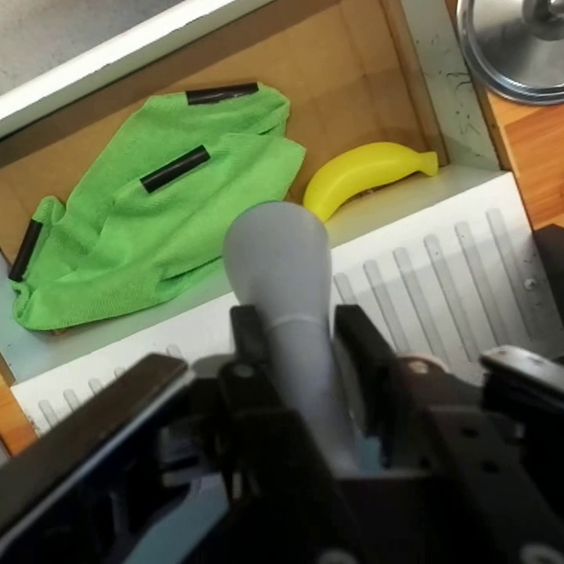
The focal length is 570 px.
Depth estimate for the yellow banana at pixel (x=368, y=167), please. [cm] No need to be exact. about 40cm
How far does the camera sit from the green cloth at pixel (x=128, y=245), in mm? about 429mm
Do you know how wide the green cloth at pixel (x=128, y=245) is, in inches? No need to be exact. about 5in
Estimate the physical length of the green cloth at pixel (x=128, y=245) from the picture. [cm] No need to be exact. about 25cm
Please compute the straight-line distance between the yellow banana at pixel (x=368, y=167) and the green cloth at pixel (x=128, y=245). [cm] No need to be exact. about 18cm
